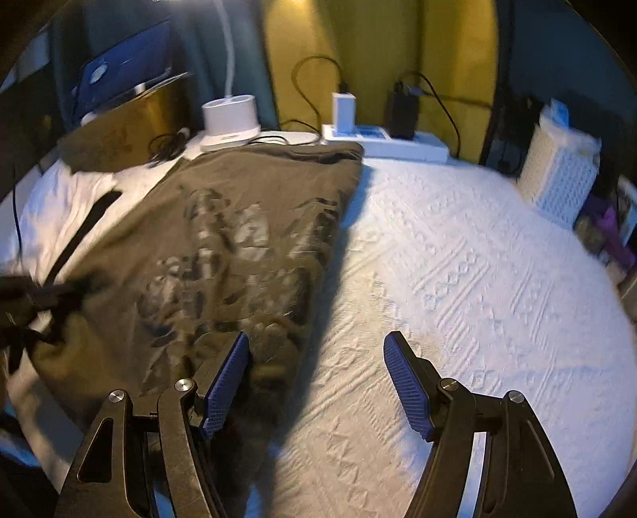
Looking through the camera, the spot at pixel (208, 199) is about 201 mm away.
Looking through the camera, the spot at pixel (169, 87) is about 289 mm away.
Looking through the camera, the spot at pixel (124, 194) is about 274 mm away.
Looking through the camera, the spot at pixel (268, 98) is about 341 mm away.
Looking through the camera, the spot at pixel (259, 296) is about 145 mm away.
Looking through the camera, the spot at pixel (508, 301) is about 157 mm away.
